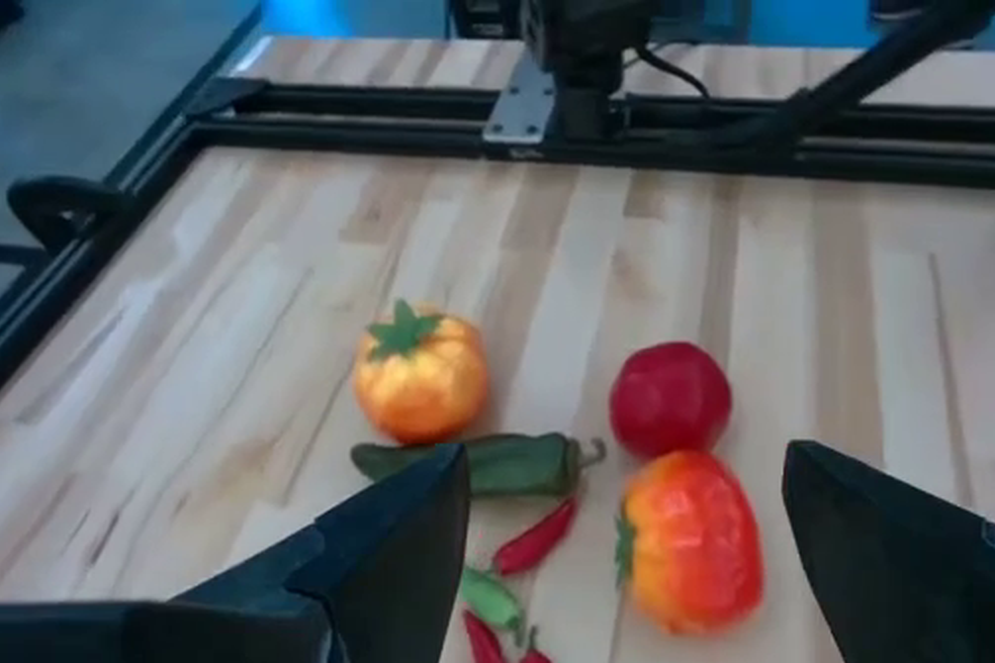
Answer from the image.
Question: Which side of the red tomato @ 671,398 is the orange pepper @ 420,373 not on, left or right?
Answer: right

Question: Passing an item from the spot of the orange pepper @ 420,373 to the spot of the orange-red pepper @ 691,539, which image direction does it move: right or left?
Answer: right

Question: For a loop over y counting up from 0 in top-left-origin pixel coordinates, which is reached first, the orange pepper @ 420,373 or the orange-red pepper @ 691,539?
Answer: the orange pepper

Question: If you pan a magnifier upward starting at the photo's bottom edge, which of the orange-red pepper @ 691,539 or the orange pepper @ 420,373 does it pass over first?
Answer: the orange-red pepper

